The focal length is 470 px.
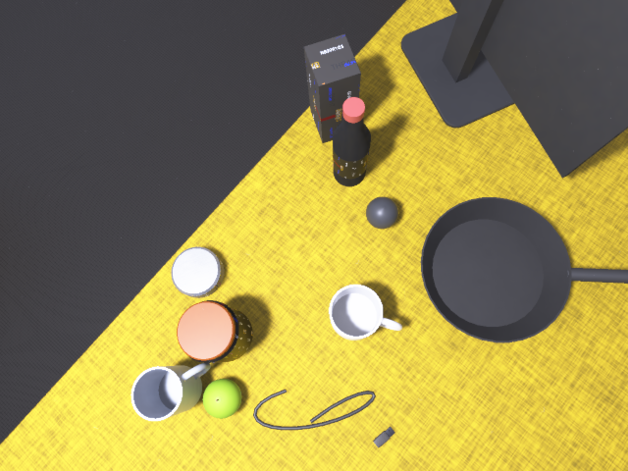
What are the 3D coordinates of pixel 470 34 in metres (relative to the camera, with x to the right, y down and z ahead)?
(0.257, -0.329, 0.773)

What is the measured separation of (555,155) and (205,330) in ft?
1.956

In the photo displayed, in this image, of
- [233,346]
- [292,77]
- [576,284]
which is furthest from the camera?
[292,77]

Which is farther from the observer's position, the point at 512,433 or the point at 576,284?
the point at 576,284

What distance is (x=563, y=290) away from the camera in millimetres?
756

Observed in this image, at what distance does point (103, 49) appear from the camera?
1921 millimetres

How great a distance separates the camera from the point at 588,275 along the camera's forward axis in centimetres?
75.0

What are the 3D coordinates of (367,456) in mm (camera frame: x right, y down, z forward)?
(84, 350, 745)

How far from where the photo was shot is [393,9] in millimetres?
1904

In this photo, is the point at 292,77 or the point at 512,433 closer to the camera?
the point at 512,433

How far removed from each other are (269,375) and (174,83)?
1448 mm

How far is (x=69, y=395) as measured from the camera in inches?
31.08

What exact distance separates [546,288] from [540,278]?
0.068 ft

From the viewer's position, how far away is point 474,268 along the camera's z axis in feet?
2.646

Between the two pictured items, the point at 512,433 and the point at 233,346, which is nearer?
the point at 233,346

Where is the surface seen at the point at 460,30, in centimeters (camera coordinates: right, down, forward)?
(24.8, -34.5, 79.6)

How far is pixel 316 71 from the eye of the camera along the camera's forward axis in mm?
700

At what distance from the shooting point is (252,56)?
1.880 meters

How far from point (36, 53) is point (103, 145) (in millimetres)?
530

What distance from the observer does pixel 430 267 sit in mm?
801

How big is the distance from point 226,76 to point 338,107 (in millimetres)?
1232

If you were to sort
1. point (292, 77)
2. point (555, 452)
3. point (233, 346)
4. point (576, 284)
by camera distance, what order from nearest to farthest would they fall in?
point (233, 346) → point (555, 452) → point (576, 284) → point (292, 77)

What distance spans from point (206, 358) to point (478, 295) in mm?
454
